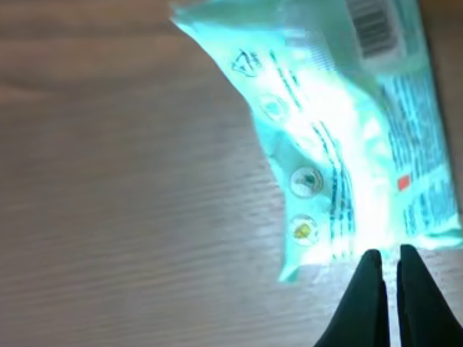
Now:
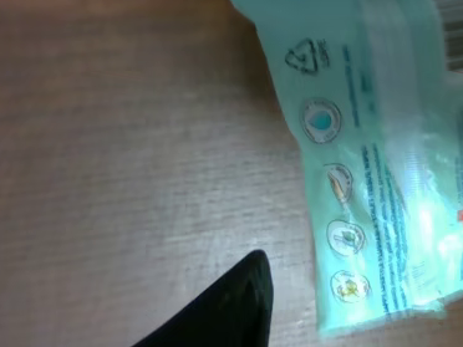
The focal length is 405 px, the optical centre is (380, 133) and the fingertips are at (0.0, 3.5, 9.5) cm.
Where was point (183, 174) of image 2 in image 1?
[218, 182]
